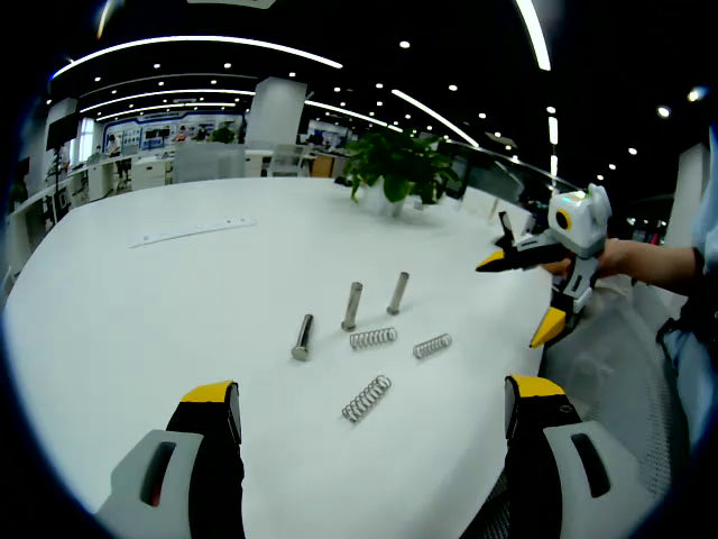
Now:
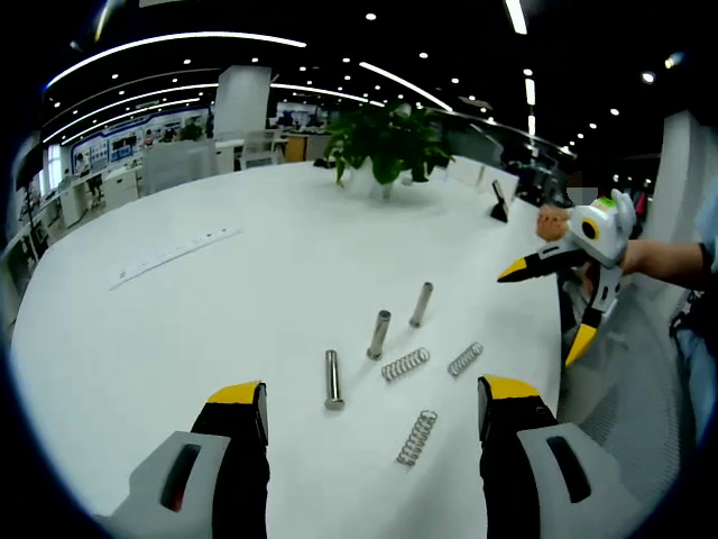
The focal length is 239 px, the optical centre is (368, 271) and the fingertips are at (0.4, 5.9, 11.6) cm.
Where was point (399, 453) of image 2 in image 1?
[346, 408]
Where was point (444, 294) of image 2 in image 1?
[427, 294]
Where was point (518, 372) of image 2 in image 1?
[486, 367]
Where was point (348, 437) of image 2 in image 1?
[306, 385]
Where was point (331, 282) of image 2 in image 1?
[326, 270]
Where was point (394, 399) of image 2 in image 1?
[355, 363]
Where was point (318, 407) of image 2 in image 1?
[286, 356]
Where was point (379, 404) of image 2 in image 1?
[341, 365]
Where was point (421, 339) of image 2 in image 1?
[394, 322]
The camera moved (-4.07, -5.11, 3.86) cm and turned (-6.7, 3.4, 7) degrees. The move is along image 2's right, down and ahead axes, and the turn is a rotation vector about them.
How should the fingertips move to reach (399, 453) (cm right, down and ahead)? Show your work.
Same point in image 1: (346, 408)
Lens distortion: too large to triangulate
Estimated depth ≈ 15.3 cm
Right of the camera ≈ 2.5 cm
Down from the camera ≈ 14.8 cm
Offset = (right, down, depth) - fingertips = (2.5, 14.8, 15.3) - (0.4, 5.9, 11.6) = (2.1, 8.9, 3.7) cm
Between the fingers? no
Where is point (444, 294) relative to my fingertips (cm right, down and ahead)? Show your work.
Same point in image 1: (427, 294)
Lens distortion: small
Without the rotation = (427, 294) rotated by (6.7, -3.4, -7) degrees = (413, 260)
Shift in y = 260 - 294 = -34 px
Pixels from centre = 260 - 271 = -11 px
Depth = (focal length · move down - pixels from centre · move ahead) / shift = (239 · (-5.11) - (-11) · 3.86) / (-34) = (-1221.29 - (-42.46)) / (-34) = -1178.83 / (-34) = 34.7 cm
Right of the camera ≈ 11.5 cm
Down from the camera ≈ 3.4 cm
Offset = (right, down, depth) - fingertips = (11.5, 3.4, 34.7) - (0.4, 5.9, 11.6) = (11.1, -2.5, 23.1) cm
Between the fingers? no
